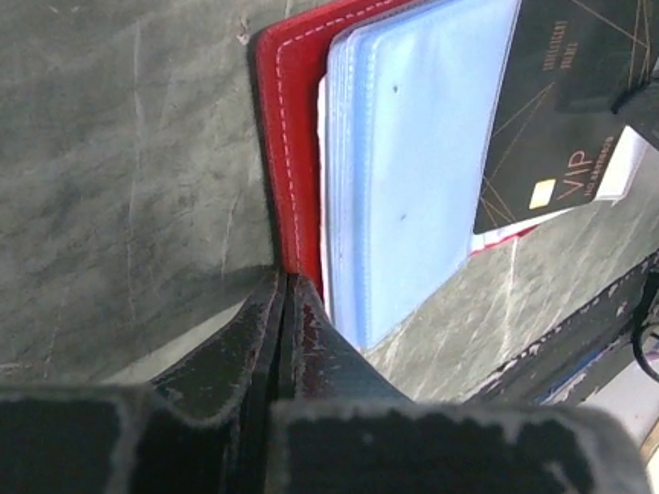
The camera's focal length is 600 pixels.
Prompt: I want to know how far the spot at pixel <379, 43> is from the red cover seen at <295, 136>. Not visible? Then just say "absent".
Response: 2.6 cm

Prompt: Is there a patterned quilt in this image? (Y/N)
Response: N

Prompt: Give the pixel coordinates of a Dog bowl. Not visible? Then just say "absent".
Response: absent

Prompt: Which is the far one, the spot at pixel <453, 154> or the spot at pixel <185, 22>?
Response: the spot at pixel <453, 154>

